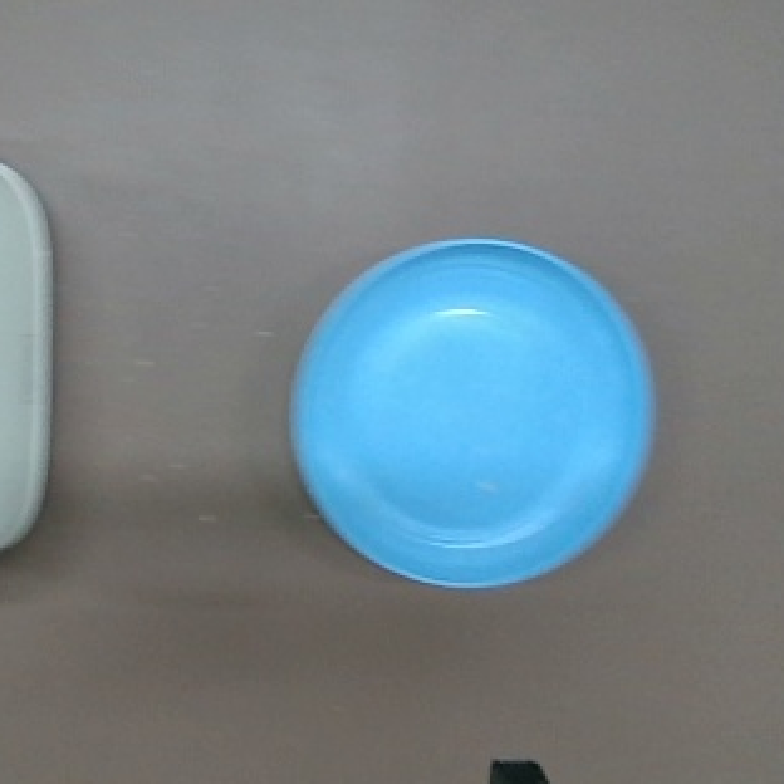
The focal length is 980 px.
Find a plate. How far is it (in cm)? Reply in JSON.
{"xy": [473, 400], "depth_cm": 56.2}
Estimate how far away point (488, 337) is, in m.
0.556
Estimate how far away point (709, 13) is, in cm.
53.7
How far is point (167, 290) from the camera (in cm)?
56.6
